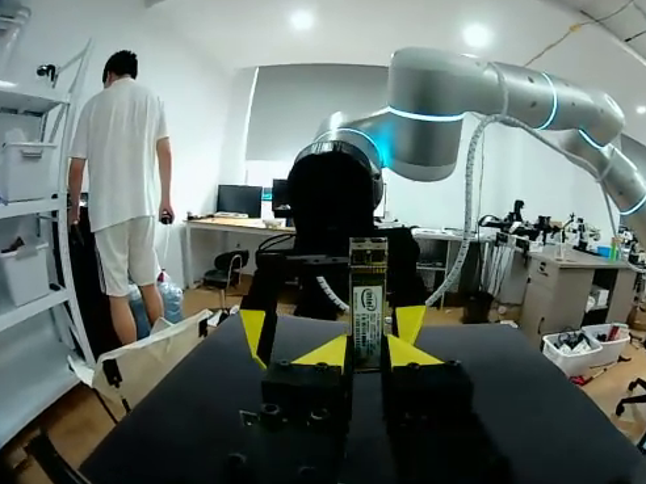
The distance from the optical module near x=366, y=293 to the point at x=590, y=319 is 8.1 feet.
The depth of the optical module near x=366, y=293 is 0.4 feet.
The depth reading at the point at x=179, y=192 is 8.0 feet.
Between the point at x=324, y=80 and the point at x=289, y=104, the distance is 1.6 feet.
